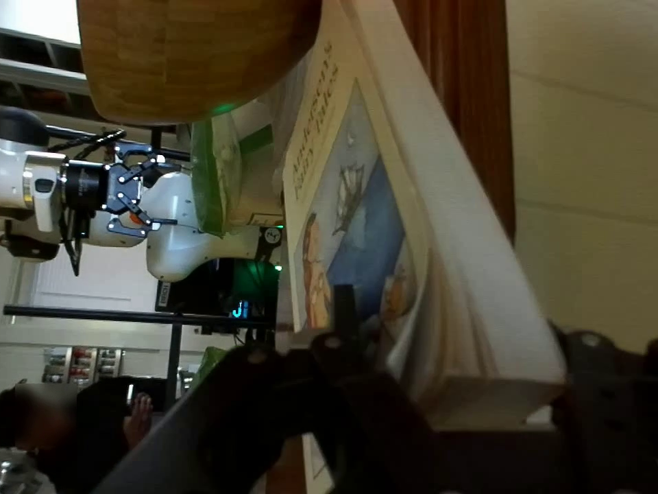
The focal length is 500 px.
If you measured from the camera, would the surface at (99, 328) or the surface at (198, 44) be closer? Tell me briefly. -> Should be the surface at (198, 44).
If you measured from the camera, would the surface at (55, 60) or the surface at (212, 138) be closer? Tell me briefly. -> Should be the surface at (212, 138).
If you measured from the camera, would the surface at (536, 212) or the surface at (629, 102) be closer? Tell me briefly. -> Should be the surface at (536, 212).
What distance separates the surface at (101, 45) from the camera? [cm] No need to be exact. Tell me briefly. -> The depth is 23 cm.
